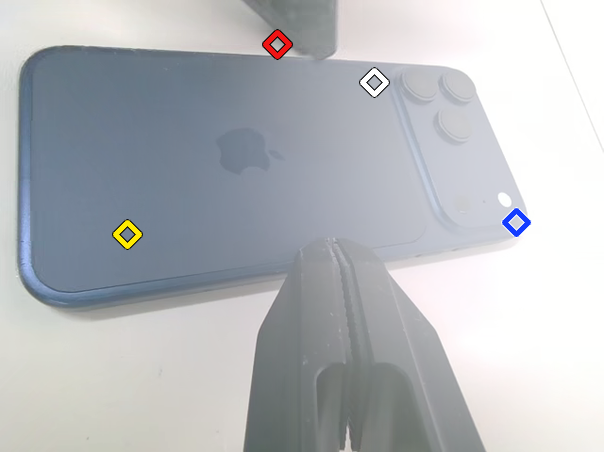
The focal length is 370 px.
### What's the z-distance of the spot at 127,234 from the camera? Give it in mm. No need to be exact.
91

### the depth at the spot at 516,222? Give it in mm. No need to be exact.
138

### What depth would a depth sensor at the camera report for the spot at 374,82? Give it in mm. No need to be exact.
140

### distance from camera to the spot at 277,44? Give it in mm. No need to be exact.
138

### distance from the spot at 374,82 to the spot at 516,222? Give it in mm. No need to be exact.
75

